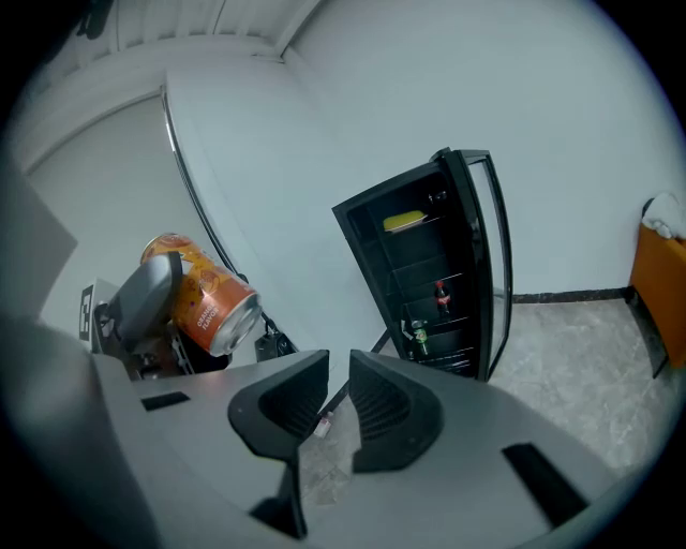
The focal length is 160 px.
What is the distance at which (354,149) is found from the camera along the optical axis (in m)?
1.034

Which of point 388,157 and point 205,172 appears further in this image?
point 388,157

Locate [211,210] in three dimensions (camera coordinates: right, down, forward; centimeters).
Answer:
(-58.8, -27.7, 57.8)

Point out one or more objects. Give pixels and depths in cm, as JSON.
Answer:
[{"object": "can", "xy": [209, 300], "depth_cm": 9.1}]

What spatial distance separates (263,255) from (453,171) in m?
0.796

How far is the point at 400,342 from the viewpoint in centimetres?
67.7

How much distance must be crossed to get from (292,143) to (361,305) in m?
1.166

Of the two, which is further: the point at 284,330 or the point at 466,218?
the point at 284,330

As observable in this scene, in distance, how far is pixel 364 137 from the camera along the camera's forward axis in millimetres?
953

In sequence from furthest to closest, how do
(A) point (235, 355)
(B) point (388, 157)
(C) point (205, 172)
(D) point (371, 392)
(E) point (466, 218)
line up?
(B) point (388, 157), (A) point (235, 355), (C) point (205, 172), (E) point (466, 218), (D) point (371, 392)

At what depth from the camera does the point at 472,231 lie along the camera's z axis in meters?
0.373

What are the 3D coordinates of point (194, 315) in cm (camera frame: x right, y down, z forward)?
(-10.4, 3.0, 8.7)

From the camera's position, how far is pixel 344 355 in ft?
3.243

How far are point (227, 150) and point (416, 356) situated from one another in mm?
1498

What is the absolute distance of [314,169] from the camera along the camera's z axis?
927 mm

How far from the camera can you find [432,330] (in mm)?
800

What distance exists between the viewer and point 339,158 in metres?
1.065

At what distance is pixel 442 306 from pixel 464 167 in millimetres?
541
